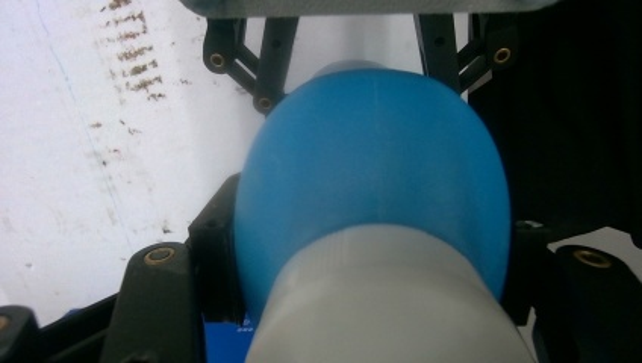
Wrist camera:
Question: What is the distance between the camera and the pale grey cap near (386,303)?
Answer: Approximately 4.7 cm.

Question: What is the distance between the camera and pixel (220,106)?
Answer: Approximately 25.0 cm.

Question: What is the distance between the camera and pixel (517,93)?
Answer: Approximately 35.2 cm.

Question: What is the distance between the camera and pixel (23,58)?
Answer: Approximately 25.0 cm.

Question: What is the distance between the camera and pixel (76,115)?
Answer: Approximately 26.2 cm.

Question: What is the distance between the camera and pixel (77,333)?
Answer: Approximately 6.5 cm.

